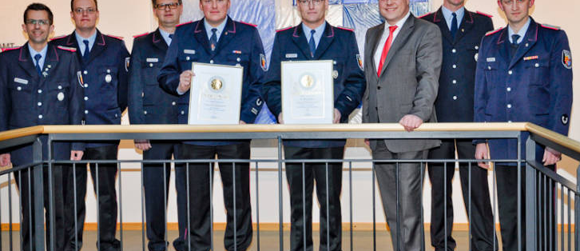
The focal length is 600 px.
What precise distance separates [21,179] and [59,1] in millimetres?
2011

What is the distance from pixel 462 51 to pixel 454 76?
0.57ft

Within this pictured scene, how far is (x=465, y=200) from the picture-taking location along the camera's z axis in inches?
162

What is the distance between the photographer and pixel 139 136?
9.87ft

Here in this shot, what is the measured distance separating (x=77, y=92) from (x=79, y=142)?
0.35m

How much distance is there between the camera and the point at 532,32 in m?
3.45

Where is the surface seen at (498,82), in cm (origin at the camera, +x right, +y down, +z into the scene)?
(122, -25, 351)

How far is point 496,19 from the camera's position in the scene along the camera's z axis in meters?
5.10

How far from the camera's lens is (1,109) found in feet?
13.0

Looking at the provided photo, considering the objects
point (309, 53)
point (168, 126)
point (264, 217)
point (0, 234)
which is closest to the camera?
point (0, 234)

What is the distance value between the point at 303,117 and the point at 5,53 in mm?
2186

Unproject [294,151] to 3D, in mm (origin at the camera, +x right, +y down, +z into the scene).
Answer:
(27, 161, 3687)

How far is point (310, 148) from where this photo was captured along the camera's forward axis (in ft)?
12.0

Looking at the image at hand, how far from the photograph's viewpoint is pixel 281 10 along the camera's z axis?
16.8ft

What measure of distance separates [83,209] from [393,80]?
2.47 metres

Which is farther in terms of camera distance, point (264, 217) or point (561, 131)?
point (264, 217)

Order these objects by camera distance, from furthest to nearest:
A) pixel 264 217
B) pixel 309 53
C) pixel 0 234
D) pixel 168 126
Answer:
pixel 264 217 > pixel 309 53 > pixel 168 126 > pixel 0 234

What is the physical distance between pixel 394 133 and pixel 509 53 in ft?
3.51

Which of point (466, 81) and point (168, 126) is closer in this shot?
point (168, 126)

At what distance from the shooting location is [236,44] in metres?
3.85

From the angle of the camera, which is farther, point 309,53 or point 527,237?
point 309,53

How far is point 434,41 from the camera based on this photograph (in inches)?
130

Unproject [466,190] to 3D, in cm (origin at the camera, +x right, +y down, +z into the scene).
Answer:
(120, 44, 407)
